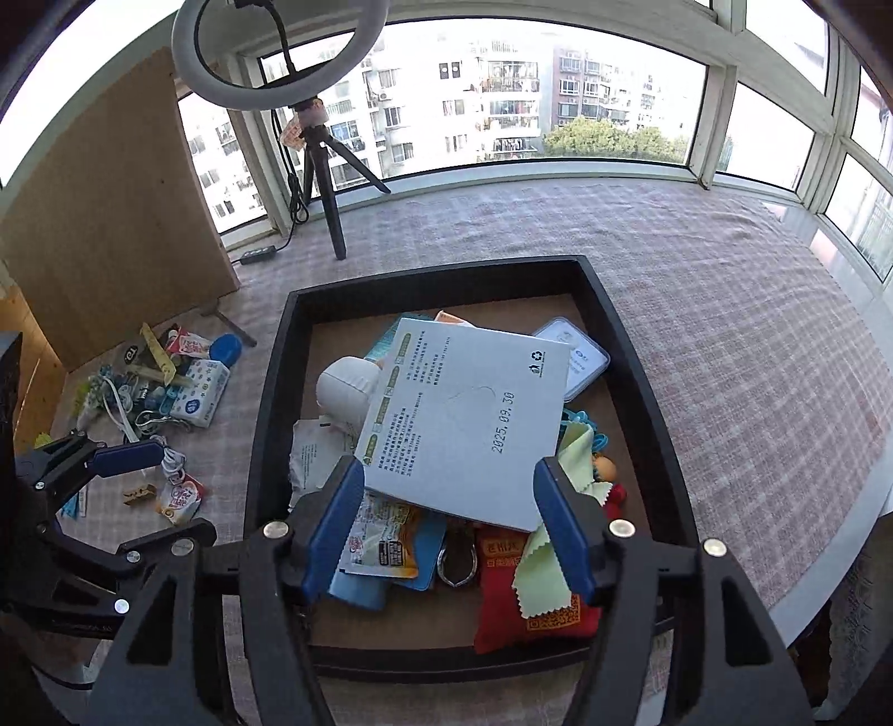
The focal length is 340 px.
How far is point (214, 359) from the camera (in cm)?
32.6
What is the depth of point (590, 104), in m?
0.42
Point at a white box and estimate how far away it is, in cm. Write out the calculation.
Location: (463, 417)
Opposite edges: (371, 401), (556, 439)
Size in pixels = sqrt((556 - 371)**2 + (439 - 401)**2) = 189 px
Actual size ~ 11.4 cm
Distance = focal length * actual size / size in pixels = 340 * 11.4 / 189 = 20.5 cm
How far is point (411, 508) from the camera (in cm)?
20.5
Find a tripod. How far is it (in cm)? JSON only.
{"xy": [314, 134], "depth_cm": 31.8}
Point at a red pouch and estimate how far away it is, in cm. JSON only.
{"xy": [500, 624], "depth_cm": 16.1}
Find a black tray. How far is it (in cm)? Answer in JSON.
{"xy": [473, 283], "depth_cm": 33.2}
